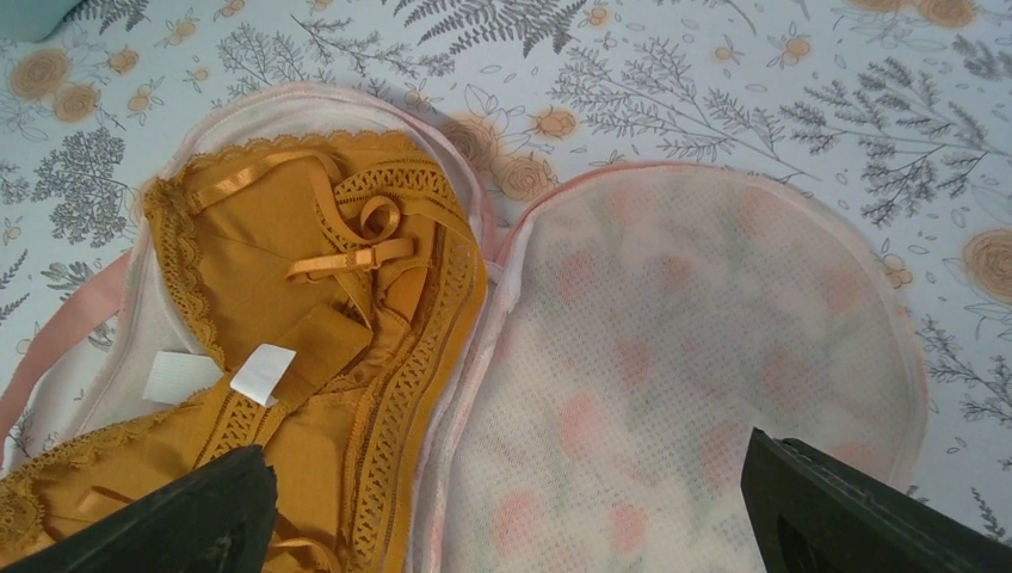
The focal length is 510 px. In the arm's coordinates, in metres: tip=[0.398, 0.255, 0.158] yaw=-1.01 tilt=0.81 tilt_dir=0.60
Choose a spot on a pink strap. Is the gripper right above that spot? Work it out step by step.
Pink strap: pixel (90, 307)
Spot straight below the gripper: (537, 482)
Offset right in the image ≈ -0.237 m
Offset up in the image ≈ 0.086 m
Image right, in the arm's axes = (cos(yaw), sin(yaw)) = (cos(-1.01), sin(-1.01)) = (0.532, -0.847)
Image up, in the arm's axes = (-sin(yaw), cos(yaw)) = (0.847, 0.532)
Move = offset right × image right + offset up × image up = -0.237 × (0.532, -0.847) + 0.086 × (0.847, 0.532) = (-0.053, 0.246) m
Goal = tip + move = (0.398, 0.255) + (-0.053, 0.246) = (0.345, 0.501) m
Length of the move = √((-0.053)² + 0.246²) = 0.252 m
Lined up (within 0.02 m)? 0.252 ≥ 0.02, so no
